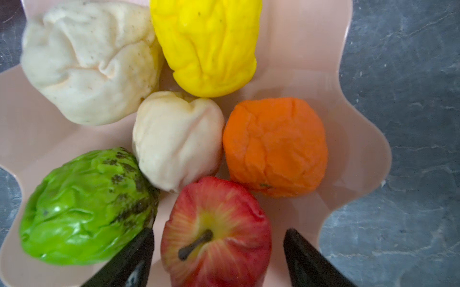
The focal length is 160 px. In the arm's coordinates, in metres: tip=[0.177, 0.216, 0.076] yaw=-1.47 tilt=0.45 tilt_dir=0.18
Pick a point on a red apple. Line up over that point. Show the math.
Red apple: pixel (216, 223)
Going straight down, the gripper lands at: (218, 235)
Error right in the image ~ -0.001 m
Error up in the image ~ 0.013 m
Image right, in the arm's axes = (cos(yaw), sin(yaw)) = (cos(-1.47), sin(-1.47)) = (0.101, -0.995)
Image up, in the arm's axes = (-sin(yaw), cos(yaw)) = (0.995, 0.101)
Move = error right * image right + error up * image up = -0.001 * (0.101, -0.995) + 0.013 * (0.995, 0.101) = (0.013, 0.002) m
Goal = tip + move = (0.177, 0.216) + (0.013, 0.002) = (0.190, 0.218) m
Distance to move = sqrt(0.013**2 + 0.002**2) = 0.013 m
Already lined up (within 0.02 m)? 0.013 < 0.02, so yes
